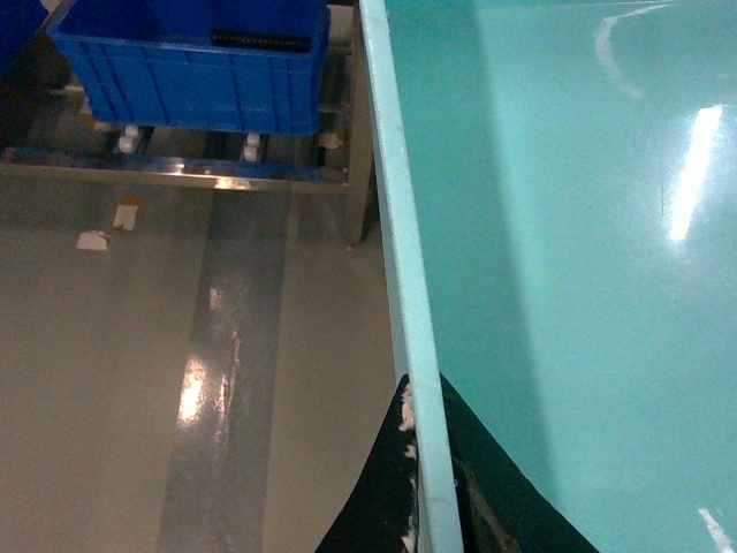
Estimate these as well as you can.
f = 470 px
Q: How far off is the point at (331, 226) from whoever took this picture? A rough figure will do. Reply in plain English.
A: It's about 109 cm away.
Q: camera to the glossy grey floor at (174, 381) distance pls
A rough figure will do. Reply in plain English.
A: The depth is 92 cm.
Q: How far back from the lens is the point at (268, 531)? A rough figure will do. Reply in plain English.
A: I'd say 83 cm.
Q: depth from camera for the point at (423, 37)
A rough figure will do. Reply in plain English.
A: Looks like 18 cm.
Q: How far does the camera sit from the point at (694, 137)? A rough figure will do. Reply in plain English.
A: Its depth is about 18 cm.
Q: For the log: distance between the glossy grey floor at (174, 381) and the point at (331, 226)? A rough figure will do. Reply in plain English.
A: The distance is about 47 cm.
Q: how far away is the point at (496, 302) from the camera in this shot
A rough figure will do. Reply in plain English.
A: The point at (496, 302) sits about 16 cm away.
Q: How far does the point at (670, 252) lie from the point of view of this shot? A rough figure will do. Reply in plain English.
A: Roughly 17 cm from the viewpoint.
